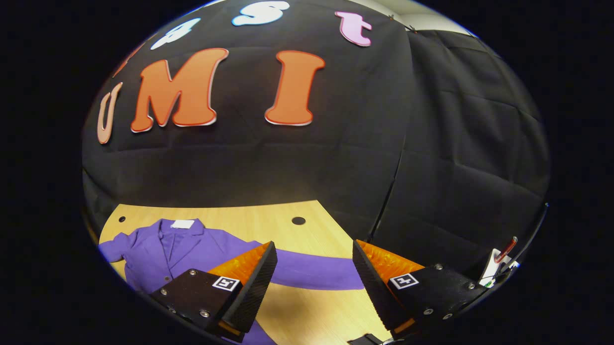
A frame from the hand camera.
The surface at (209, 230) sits 17.1 inches from the camera.
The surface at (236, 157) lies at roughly 19.5 inches from the camera.
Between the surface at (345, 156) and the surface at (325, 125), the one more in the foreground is the surface at (325, 125).
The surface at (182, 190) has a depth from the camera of 18.9 inches.
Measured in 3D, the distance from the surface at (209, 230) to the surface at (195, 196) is 7.2 inches.
